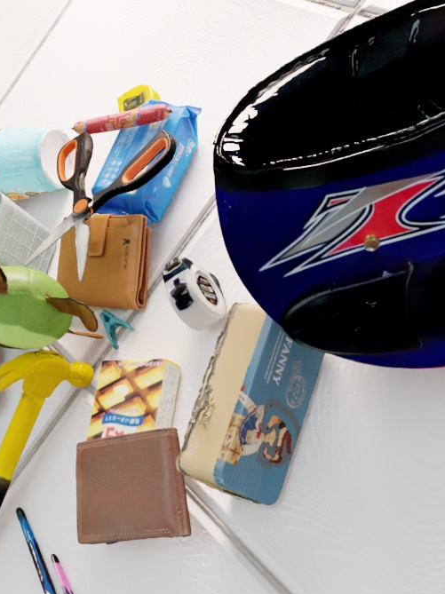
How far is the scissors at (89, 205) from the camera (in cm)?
91.7
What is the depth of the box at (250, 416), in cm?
72.5
